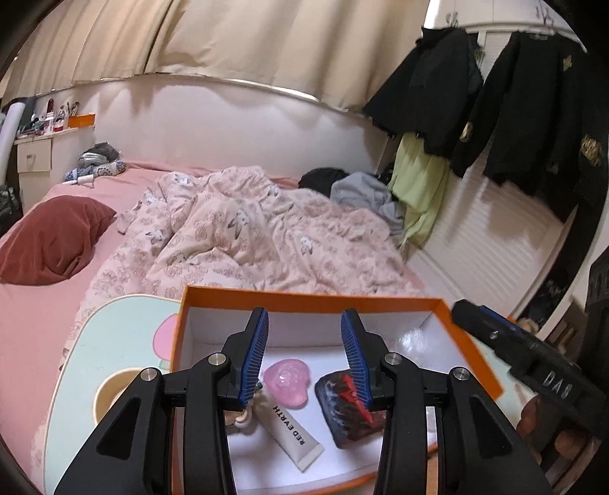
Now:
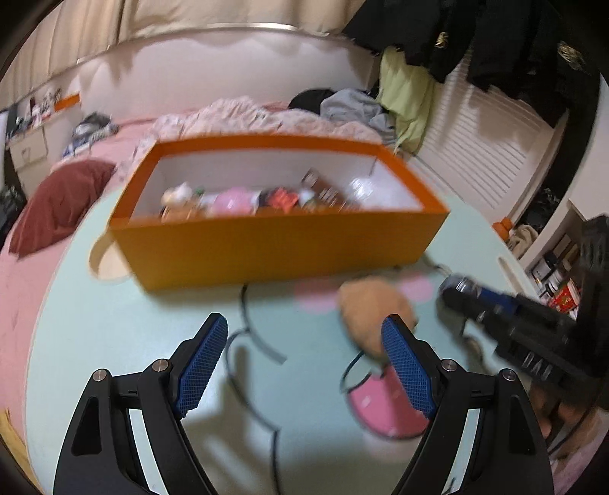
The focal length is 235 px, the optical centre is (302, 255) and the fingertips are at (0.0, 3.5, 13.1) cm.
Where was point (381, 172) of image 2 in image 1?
[436, 328]
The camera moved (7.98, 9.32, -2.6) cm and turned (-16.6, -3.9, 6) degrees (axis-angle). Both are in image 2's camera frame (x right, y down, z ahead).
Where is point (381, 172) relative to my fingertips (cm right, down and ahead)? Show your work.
Match in image 1: (436, 328)
Lens distortion: too large to triangulate
Estimated depth ~ 23.4 cm
Right of the camera ~ 8.6 cm
Down from the camera ~ -9.0 cm
Offset = (right, down, depth) - fingertips = (8.6, -9.0, 23.4) - (0.0, 3.5, 13.1) = (8.6, -12.5, 10.3) cm
Would closing now pinch that exact spot? no
